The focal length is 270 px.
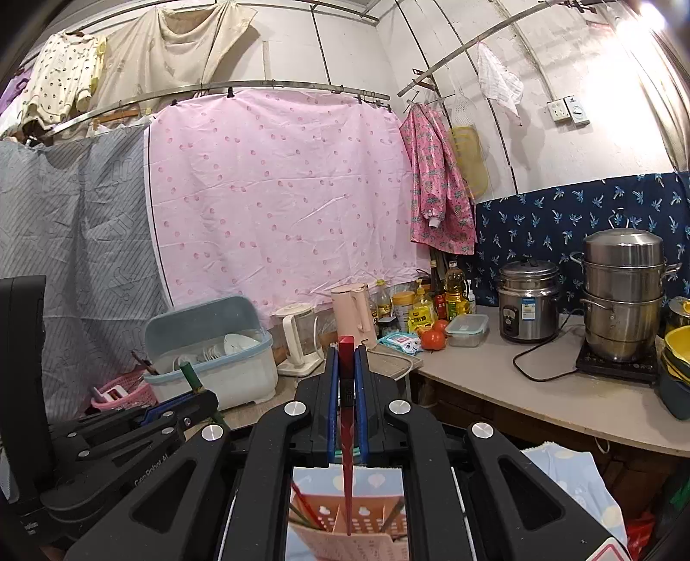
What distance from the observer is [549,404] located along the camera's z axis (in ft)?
1.503

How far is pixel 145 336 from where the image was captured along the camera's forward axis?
628 mm

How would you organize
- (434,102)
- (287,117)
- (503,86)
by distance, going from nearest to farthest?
(503,86) < (287,117) < (434,102)

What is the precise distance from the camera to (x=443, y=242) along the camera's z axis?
47.80 inches

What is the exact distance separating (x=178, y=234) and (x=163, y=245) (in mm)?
66

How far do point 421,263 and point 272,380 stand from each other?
0.885 metres

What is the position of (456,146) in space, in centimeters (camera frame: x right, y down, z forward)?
(57.4, -75.1, 117.3)

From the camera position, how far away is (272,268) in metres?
0.954

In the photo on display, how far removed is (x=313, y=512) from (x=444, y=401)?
0.752 m

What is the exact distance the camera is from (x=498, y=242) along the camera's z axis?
1060mm

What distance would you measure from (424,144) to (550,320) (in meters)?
0.930

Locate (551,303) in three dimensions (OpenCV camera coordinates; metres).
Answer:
(0.675, 0.043, 0.697)

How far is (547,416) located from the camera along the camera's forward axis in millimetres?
424

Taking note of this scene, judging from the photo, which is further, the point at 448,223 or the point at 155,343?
the point at 448,223

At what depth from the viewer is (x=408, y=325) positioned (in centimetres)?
107.9

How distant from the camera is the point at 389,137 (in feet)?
3.887

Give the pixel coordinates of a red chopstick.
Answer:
(346, 358)

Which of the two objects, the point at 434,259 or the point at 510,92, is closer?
the point at 510,92
